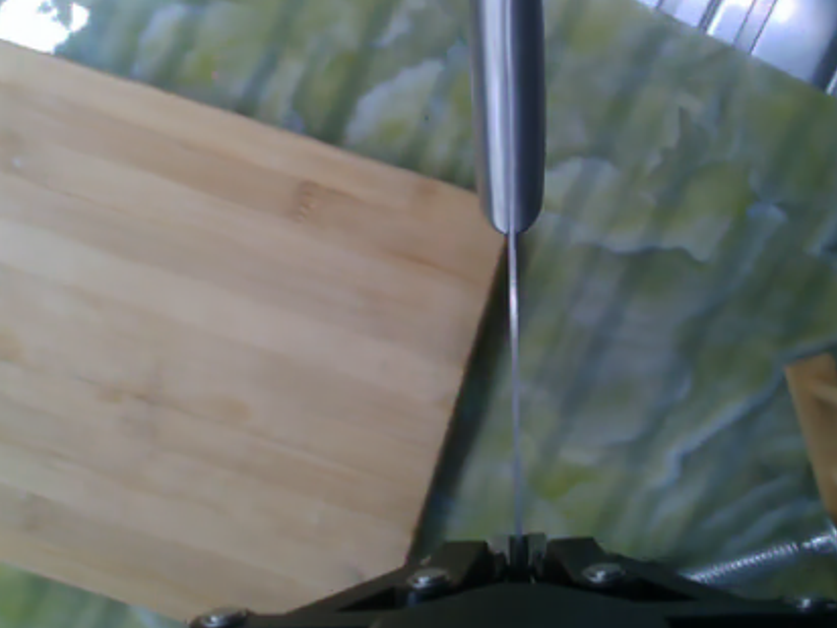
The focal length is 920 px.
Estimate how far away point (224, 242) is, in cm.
42.7
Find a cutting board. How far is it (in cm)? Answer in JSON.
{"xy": [183, 289], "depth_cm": 42.9}
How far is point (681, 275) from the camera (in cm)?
43.7
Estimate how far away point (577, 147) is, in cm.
43.4
